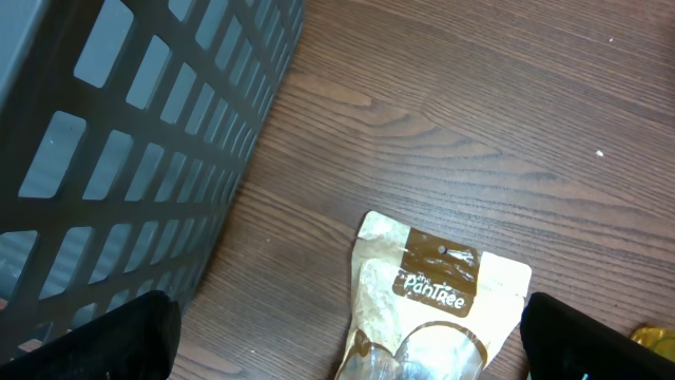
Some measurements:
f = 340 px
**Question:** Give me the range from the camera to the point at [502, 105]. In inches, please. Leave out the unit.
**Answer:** 12.8

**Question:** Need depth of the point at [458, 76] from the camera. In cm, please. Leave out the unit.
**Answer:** 33.0

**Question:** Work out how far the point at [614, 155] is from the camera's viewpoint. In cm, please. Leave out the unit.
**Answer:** 31.7

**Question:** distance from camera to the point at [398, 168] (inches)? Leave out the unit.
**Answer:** 12.8

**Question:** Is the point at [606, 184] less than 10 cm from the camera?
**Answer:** No

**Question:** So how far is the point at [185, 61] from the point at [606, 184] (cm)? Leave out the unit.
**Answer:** 36.1

